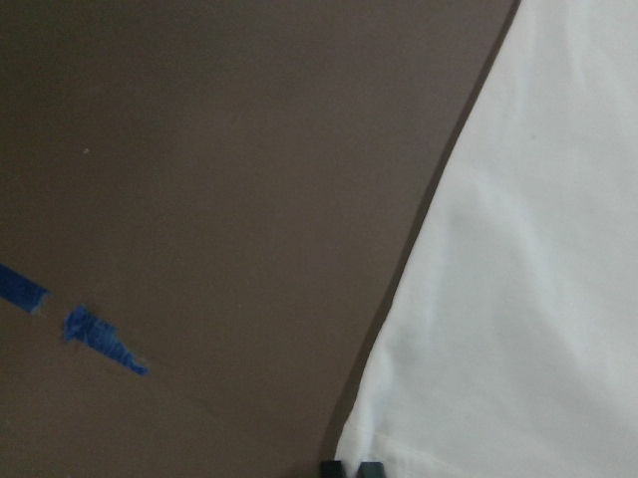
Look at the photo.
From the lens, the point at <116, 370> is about 168 millimetres away.
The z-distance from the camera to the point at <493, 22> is 185 millimetres.
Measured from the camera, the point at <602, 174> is 180 millimetres away.
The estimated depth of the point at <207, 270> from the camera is 173 millimetres.
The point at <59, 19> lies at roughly 184 millimetres from the camera.
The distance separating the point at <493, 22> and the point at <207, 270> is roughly 149 millimetres.
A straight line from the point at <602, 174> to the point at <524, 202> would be 33 millimetres long.
